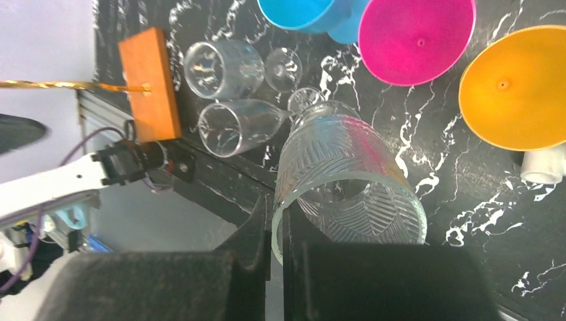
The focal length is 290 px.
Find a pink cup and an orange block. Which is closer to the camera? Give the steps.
Pink cup: pixel (415, 31), depth: about 22.6 cm
Orange block: pixel (144, 56), depth: about 57.2 cm
Depths: 22.6 < 57.2
Closer to the camera: pink cup
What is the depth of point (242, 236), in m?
0.089
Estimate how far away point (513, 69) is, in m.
0.226
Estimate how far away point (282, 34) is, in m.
0.445
